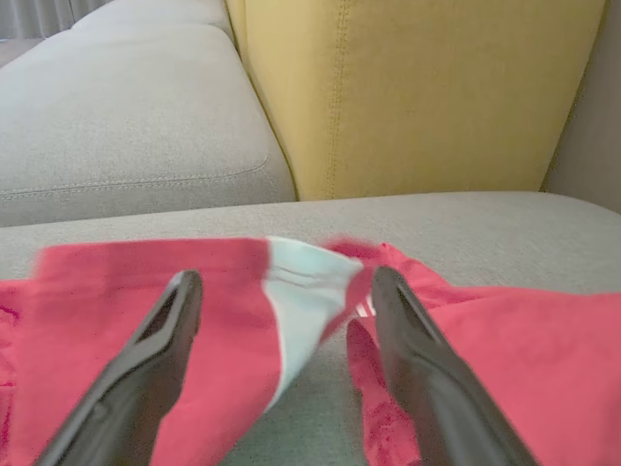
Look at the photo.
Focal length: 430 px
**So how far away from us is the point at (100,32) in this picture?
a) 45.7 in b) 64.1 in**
a

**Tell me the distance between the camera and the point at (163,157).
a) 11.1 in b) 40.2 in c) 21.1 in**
c

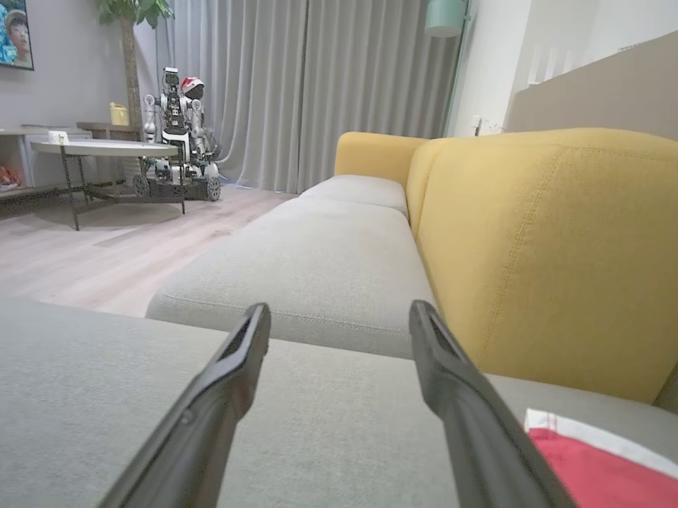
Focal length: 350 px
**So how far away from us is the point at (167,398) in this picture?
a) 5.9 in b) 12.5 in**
b

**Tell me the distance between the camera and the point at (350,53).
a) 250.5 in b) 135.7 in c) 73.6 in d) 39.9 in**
b

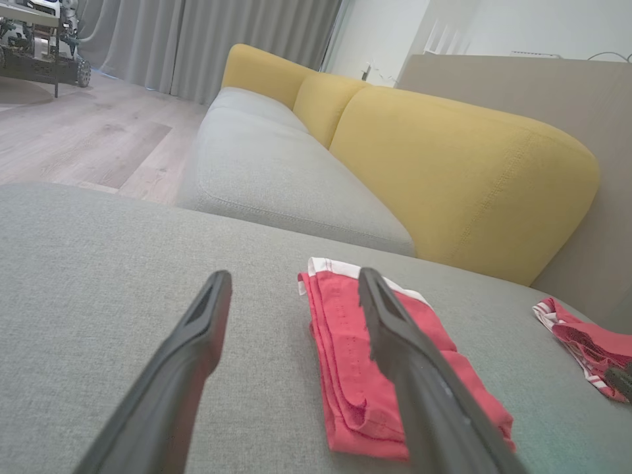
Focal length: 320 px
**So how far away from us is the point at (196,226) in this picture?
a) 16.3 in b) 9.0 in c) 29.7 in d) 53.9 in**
a

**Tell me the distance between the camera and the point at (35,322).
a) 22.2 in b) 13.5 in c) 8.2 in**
c

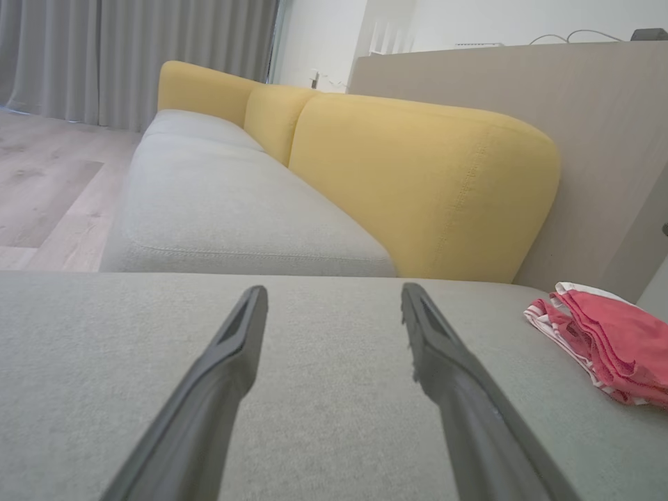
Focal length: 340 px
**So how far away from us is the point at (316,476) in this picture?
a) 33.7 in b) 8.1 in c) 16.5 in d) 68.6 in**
b

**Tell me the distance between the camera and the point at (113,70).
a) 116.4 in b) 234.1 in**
a

